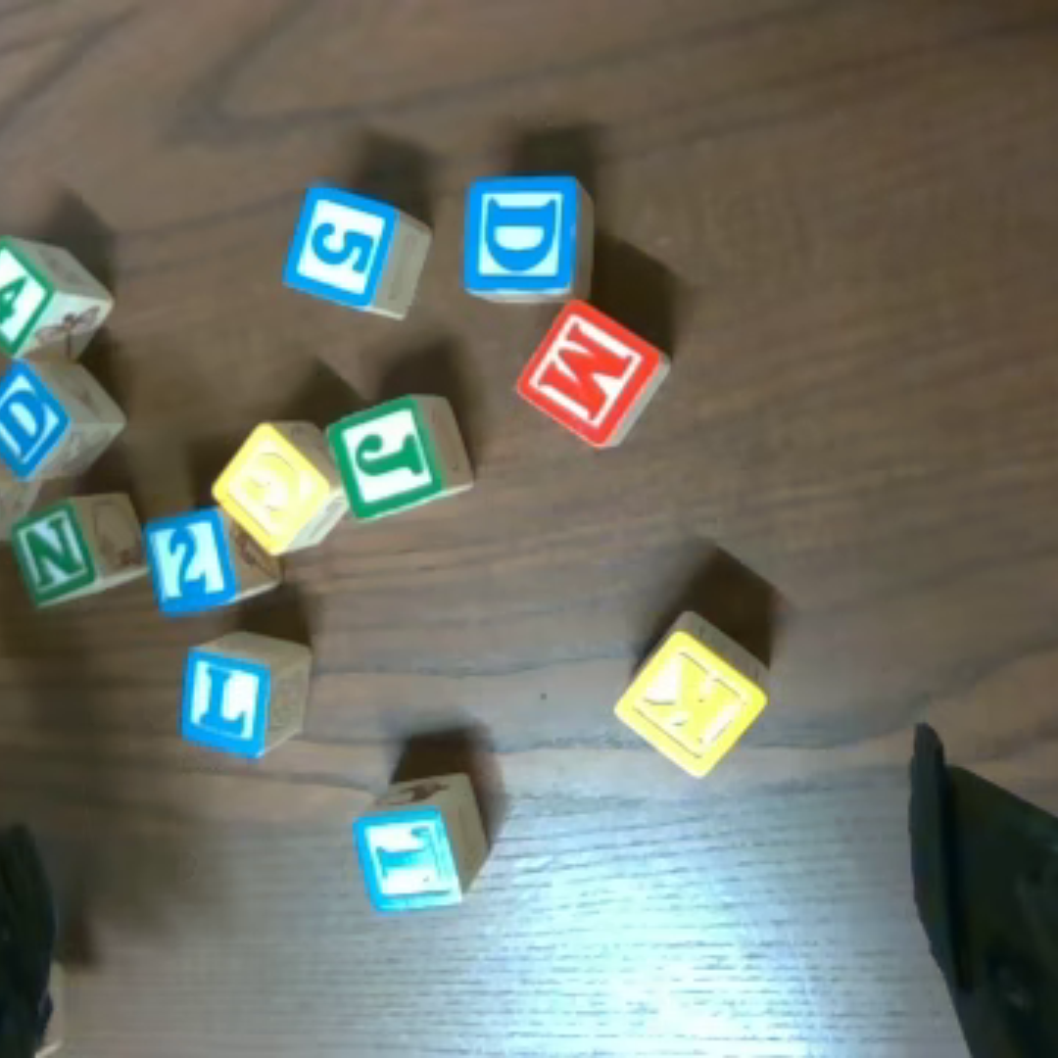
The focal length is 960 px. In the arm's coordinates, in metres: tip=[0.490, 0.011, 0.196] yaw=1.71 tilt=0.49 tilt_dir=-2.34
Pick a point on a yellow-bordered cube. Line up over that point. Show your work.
Yellow-bordered cube: pixel (689, 706)
Going straight down, the gripper lands at: (664, 611)
Offset right in the picture ~ 0.010 m
Offset up in the picture ~ -0.022 m
Picture right, in the arm's axes = (cos(yaw), sin(yaw)) = (cos(1.71), sin(1.71)) = (-0.139, 0.990)
Picture up, in the arm's axes = (-sin(yaw), cos(yaw)) = (-0.990, -0.139)
Move = offset right * picture right + offset up * picture up = 0.010 * (-0.139, 0.990) + (-0.022) * (-0.990, -0.139) = (0.020, 0.013) m
Goal = tip + move = (0.490, 0.011) + (0.020, 0.013) = (0.510, 0.024) m
Length of the move = sqrt(0.020**2 + 0.013**2) = 0.024 m
Lined up before the move (within 0.02 m)? 0.024 >= 0.02, so no
